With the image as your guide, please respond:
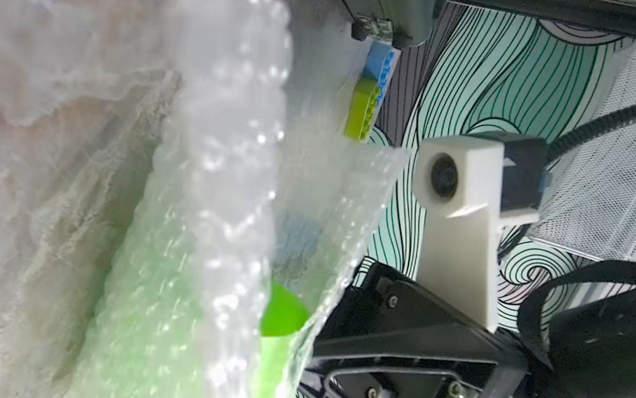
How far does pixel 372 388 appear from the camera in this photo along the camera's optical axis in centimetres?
18.5

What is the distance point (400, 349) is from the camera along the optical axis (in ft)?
0.598

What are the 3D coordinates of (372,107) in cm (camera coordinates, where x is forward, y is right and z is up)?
(53.0, 5.6, 9.6)

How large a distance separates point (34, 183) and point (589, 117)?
2.747 ft

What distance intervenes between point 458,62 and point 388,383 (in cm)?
71.0

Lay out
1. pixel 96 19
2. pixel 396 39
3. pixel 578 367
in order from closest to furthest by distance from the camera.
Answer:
pixel 96 19
pixel 578 367
pixel 396 39

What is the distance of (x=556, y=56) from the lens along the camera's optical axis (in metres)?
0.778

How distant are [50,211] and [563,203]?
822 millimetres

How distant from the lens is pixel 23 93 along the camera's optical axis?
0.098 metres

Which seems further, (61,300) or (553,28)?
(553,28)

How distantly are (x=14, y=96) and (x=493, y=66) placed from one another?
805mm

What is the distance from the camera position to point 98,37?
4.59 inches

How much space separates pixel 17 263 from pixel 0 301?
12 millimetres

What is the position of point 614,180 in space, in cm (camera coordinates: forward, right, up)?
(77.6, 44.2, 1.9)

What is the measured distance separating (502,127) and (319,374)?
2.358 ft

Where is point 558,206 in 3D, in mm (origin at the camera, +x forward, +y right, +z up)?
(795, 378, -18)

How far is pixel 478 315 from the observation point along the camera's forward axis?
229 millimetres

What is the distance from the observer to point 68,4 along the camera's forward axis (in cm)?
10.4

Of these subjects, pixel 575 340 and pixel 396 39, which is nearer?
pixel 575 340

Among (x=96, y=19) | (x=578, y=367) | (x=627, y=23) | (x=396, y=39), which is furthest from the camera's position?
(x=627, y=23)

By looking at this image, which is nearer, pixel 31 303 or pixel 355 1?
pixel 31 303

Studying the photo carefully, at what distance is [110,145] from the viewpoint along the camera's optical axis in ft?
0.439

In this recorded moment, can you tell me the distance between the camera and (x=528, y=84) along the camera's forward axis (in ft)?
2.605
